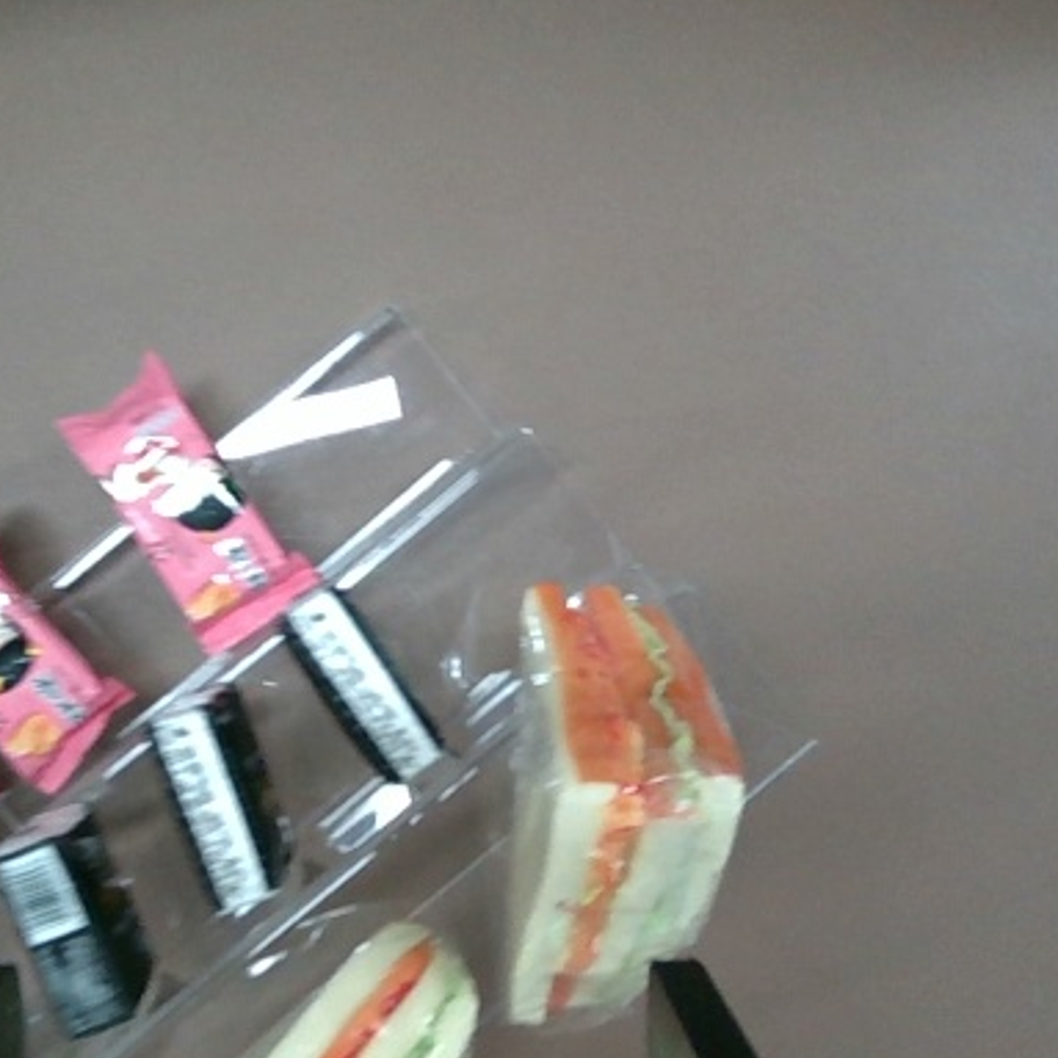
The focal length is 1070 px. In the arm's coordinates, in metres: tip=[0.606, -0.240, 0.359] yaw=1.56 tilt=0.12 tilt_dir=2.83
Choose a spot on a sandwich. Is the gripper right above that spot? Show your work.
Sandwich: at (631, 772)
Where the gripper would land: (368, 746)
Gap right in the picture ≈ 0.070 m
Gap up in the picture ≈ 0.007 m, after correcting for the viewing angle (in raw pixels, the point is below the landing spot)
Picture right, in the arm's axes = (cos(yaw), sin(yaw)) = (cos(1.56), sin(1.56)) = (0.011, 1.000)
Picture up, in the arm's axes = (-sin(yaw), cos(yaw)) = (-1.000, 0.011)
Move = gap right × picture right + gap up × picture up = 0.070 × (0.011, 1.000) + 0.007 × (-1.000, 0.011) = (-0.006, 0.070) m
New position = tip + move = (0.606, -0.240) + (-0.006, 0.070) = (0.600, -0.170) m
Distance to move = √((-0.006)² + 0.070²) = 0.070 m
Lined up (within 0.02 m)? 0.070 ≥ 0.02, so no
